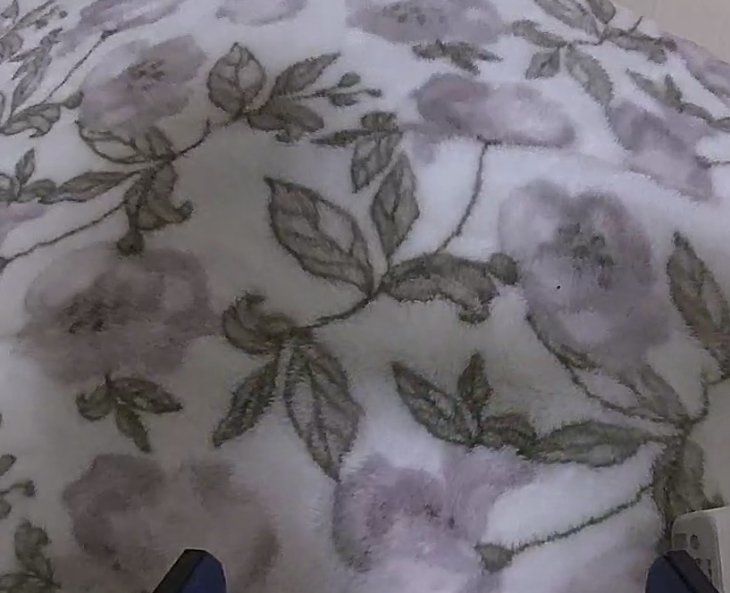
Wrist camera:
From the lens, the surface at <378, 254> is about 18.3 centimetres away.
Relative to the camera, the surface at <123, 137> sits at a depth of 21.1 centimetres.
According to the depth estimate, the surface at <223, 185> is 19.7 centimetres from the camera.
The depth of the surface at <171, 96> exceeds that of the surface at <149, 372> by 5.8 centimetres.
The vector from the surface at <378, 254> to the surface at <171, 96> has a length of 12.5 centimetres.
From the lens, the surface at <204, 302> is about 17.5 centimetres away.
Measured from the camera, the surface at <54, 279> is 18.0 centimetres away.
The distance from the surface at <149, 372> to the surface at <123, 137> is 10.9 centimetres.
